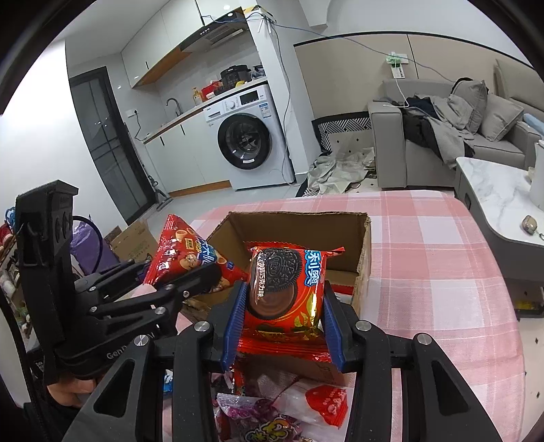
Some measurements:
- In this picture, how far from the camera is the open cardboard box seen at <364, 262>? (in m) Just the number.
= 0.158
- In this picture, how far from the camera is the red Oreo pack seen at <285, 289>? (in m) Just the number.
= 0.105
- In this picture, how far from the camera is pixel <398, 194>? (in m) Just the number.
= 0.394
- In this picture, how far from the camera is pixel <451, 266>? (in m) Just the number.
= 0.212
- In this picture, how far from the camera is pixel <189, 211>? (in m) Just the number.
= 2.058
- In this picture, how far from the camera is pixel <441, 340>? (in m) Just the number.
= 0.144
